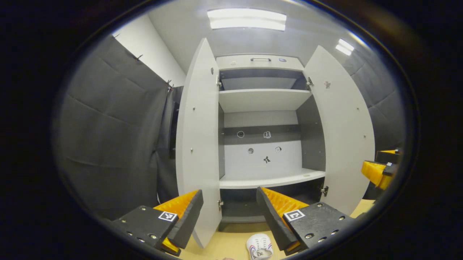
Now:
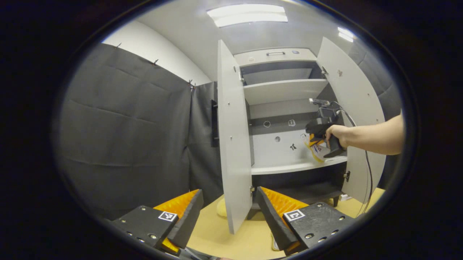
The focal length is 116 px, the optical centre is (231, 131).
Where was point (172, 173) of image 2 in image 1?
[139, 178]
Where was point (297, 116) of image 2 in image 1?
[273, 128]
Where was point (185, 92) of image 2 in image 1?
[161, 93]
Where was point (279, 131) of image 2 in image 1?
[253, 143]
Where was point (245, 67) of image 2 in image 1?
[225, 71]
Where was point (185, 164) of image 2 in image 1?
[152, 170]
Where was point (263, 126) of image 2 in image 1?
[236, 136]
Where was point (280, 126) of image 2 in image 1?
[254, 137]
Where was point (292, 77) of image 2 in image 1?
[273, 86]
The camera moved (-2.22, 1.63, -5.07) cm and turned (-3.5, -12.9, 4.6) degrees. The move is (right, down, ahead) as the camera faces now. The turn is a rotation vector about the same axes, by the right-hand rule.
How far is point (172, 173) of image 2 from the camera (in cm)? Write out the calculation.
In image 1: (139, 178)
Lens distortion: too large to triangulate
Depth ≈ 84.2 cm
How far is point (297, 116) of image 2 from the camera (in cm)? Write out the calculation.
In image 1: (273, 128)
Lens distortion: too large to triangulate
Depth ≈ 62.0 cm
